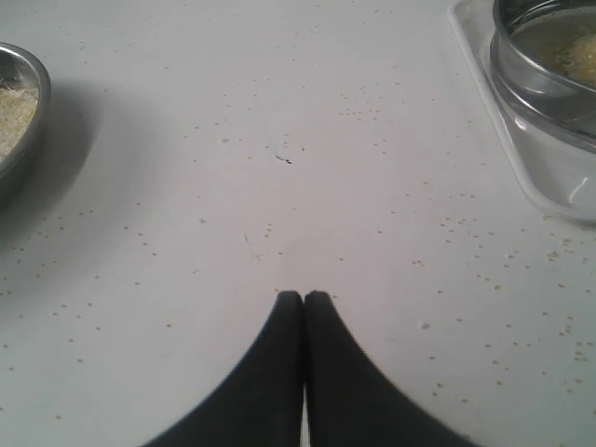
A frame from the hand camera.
How far off are the gripper fingertips from the white tray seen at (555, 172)?
=> Looks like 9.8 inches.
how should the end effector move to reach the steel bowl seen at (21, 69), relative to itself
=> About 8.7 inches to the left, 1.7 inches up and 11.1 inches forward.
